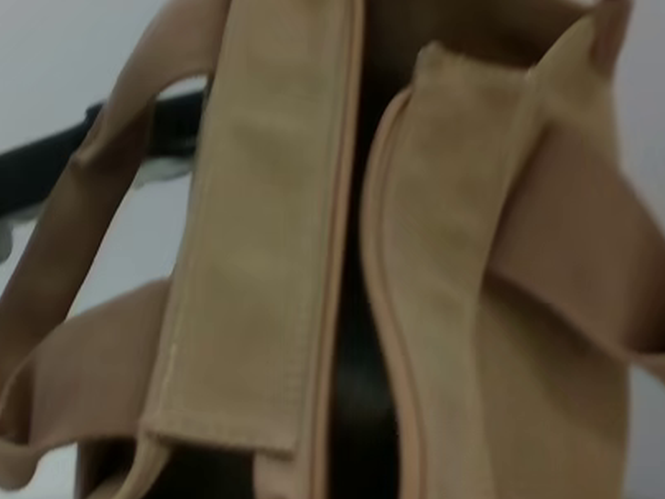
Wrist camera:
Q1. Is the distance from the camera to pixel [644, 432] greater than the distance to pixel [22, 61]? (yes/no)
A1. No.

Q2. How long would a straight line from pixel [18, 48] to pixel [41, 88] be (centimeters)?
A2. 3.9 centimetres.

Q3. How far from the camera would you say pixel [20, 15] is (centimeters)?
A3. 87.8 centimetres.

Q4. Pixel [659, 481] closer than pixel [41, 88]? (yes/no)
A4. Yes.

